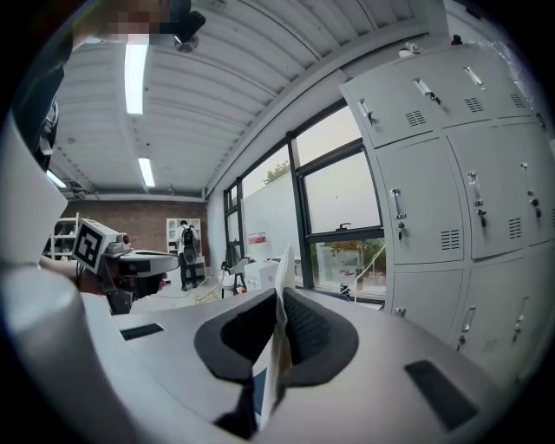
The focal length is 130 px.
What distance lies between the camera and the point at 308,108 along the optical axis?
4.430 ft

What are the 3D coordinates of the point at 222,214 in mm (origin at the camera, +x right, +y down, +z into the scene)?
(-1670, -251, 3584)

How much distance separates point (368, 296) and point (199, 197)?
4778 millimetres

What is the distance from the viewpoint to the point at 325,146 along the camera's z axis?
142.6 centimetres

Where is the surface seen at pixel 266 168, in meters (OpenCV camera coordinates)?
(-0.256, -1.010, 2.308)

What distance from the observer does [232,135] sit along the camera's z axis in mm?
2019

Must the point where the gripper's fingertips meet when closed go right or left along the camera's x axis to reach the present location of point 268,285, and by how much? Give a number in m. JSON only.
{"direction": "left", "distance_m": 0.115}

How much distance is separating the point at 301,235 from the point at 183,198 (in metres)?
3.94

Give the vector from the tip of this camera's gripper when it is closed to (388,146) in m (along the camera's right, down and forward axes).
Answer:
(0.432, -0.357, 0.277)

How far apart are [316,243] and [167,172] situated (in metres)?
3.72

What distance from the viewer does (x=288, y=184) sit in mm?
1873

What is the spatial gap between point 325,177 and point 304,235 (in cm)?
73.2

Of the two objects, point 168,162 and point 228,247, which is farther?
point 228,247

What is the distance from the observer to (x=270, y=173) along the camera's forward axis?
2226mm

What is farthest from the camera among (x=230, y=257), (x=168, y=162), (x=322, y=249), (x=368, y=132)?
(x=230, y=257)

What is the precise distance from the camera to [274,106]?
1402mm

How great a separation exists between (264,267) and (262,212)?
1289mm

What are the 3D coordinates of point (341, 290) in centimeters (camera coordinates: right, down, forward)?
(54.7, 61.0, 104.8)

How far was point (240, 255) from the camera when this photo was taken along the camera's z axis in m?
3.07

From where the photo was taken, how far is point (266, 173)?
2.30 meters

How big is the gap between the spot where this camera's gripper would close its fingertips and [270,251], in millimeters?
1285

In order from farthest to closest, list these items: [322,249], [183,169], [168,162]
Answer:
[183,169] → [168,162] → [322,249]

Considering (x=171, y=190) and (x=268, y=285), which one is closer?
(x=268, y=285)

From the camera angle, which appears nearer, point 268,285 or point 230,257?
point 268,285

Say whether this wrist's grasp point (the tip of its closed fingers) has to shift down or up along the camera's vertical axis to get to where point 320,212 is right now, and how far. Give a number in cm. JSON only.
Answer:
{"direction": "up", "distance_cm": 17.5}

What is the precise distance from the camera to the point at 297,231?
5.742 ft

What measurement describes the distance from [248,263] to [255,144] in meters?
2.04
